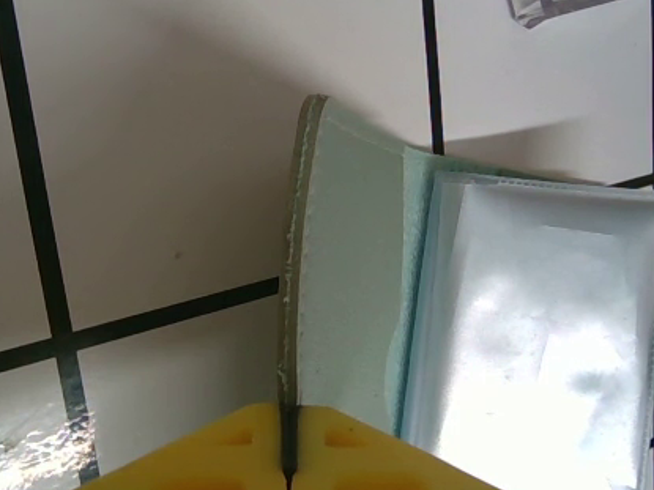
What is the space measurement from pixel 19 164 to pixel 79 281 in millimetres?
25

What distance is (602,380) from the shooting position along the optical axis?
160 mm

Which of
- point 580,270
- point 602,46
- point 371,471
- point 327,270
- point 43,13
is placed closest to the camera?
point 371,471

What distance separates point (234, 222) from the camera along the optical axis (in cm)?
13.5

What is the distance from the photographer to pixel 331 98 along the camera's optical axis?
143mm

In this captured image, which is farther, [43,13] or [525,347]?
[525,347]

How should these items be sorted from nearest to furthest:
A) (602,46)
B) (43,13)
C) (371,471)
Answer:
(371,471)
(43,13)
(602,46)

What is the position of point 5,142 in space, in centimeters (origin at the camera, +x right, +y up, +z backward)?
(-5.8, 1.8, -10.7)

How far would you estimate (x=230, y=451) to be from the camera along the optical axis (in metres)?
0.077

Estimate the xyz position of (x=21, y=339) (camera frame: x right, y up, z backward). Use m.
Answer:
(-0.057, -0.018, -0.114)

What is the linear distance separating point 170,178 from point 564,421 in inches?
4.38

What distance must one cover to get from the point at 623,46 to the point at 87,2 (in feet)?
0.550

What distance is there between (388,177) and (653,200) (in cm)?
6.5

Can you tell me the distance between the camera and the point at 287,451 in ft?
0.253

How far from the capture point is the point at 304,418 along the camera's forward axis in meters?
0.087

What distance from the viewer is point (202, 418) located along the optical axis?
13.8 cm

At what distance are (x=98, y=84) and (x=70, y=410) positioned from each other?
6.4 cm

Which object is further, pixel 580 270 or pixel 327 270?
pixel 580 270

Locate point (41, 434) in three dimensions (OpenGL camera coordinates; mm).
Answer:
(-55, -37, -118)

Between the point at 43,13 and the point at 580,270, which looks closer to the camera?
the point at 43,13

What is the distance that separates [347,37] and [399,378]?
0.273 ft

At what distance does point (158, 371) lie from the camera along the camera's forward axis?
0.427 ft

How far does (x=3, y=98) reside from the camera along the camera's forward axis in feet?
0.345
